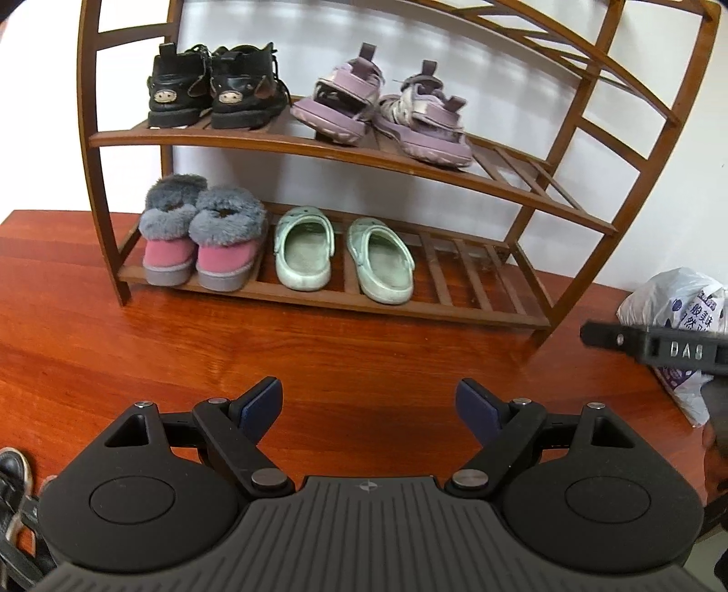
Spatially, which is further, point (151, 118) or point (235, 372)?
point (235, 372)

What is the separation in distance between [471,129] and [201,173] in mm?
471

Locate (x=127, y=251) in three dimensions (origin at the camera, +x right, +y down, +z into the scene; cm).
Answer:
(-34.9, -7.0, 39.4)

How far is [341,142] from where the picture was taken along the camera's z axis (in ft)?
0.989

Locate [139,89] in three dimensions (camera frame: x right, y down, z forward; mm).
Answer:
(-386, -349, 385)

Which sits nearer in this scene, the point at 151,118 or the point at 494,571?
the point at 494,571

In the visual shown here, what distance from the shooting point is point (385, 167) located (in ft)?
1.034

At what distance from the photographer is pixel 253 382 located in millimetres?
385

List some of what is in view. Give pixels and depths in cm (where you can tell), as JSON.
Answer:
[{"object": "black shoe", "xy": [14, 483]}, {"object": "brown wooden shoe rack", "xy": [346, 150], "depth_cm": 30.1}]

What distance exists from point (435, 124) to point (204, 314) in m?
0.377

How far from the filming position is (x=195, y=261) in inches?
15.60

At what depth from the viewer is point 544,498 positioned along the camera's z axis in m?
0.051

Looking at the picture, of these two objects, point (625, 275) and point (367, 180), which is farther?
point (625, 275)

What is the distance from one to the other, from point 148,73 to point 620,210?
2.473ft

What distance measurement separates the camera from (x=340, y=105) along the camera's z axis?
0.949ft

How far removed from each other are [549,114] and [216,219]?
56.4 cm

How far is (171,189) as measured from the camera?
0.368m

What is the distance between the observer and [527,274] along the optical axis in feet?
1.963
